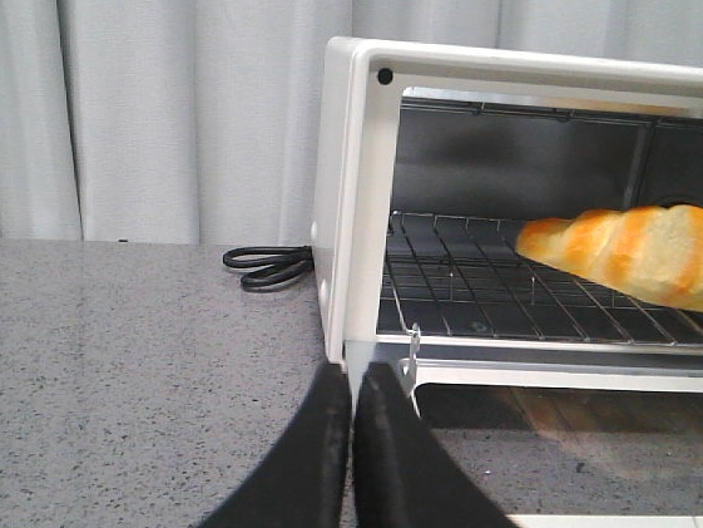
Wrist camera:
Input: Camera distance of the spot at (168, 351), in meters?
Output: 0.432 meters
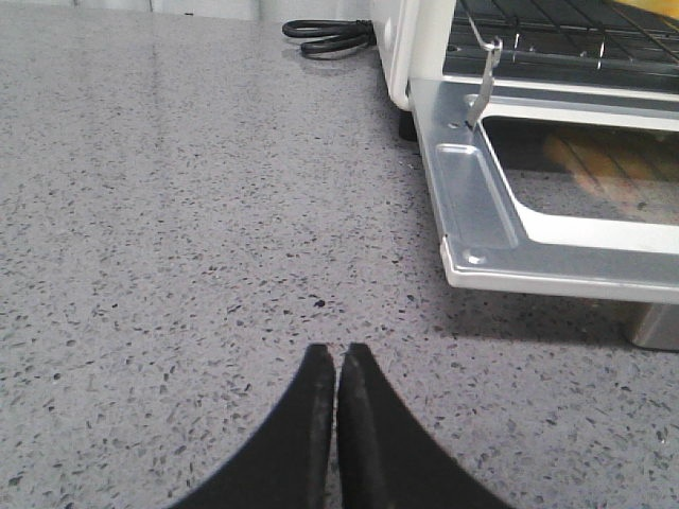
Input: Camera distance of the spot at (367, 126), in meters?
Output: 0.352 meters
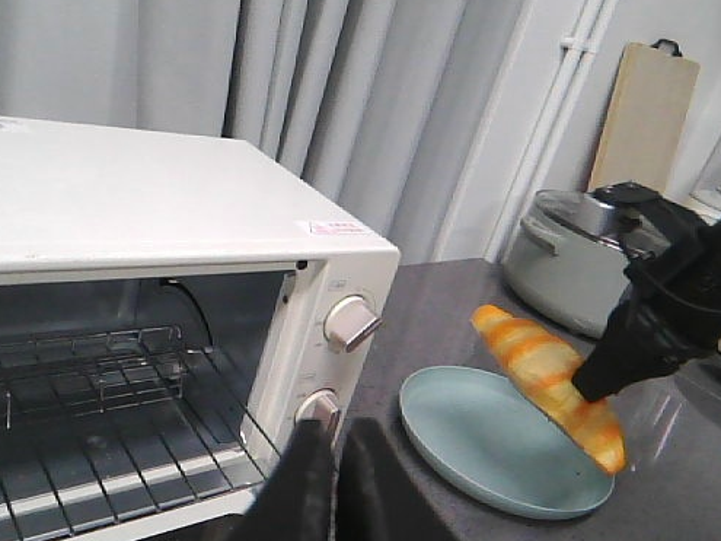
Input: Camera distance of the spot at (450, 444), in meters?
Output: 0.613 meters
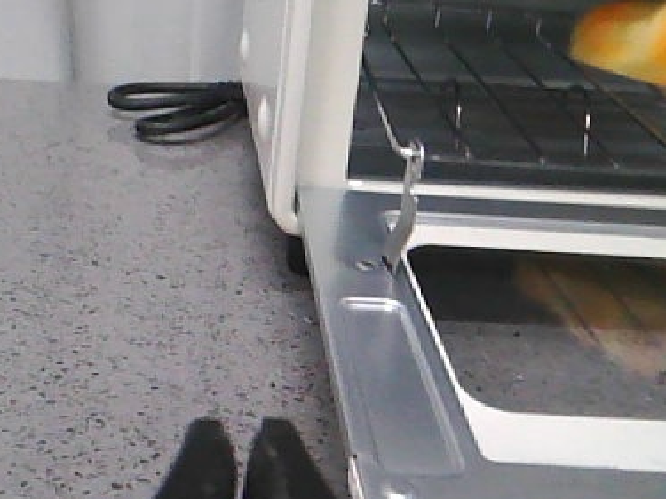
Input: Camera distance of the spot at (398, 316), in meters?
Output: 0.262 meters
